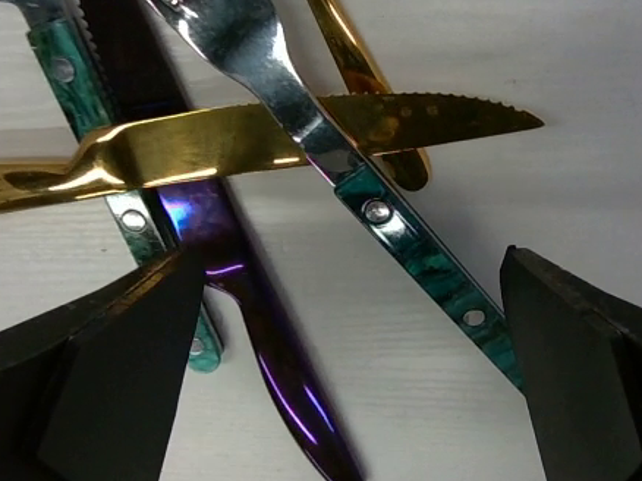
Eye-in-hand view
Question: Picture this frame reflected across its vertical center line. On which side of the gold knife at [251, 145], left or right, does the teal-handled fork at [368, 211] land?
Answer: left

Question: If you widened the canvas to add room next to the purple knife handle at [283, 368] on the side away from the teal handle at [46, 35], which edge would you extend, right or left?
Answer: right

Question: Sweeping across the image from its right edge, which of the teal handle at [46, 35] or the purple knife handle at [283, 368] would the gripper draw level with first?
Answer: the purple knife handle

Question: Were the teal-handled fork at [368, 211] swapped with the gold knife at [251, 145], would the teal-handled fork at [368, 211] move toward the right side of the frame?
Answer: no

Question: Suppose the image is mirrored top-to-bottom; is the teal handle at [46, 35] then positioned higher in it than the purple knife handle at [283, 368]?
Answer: no

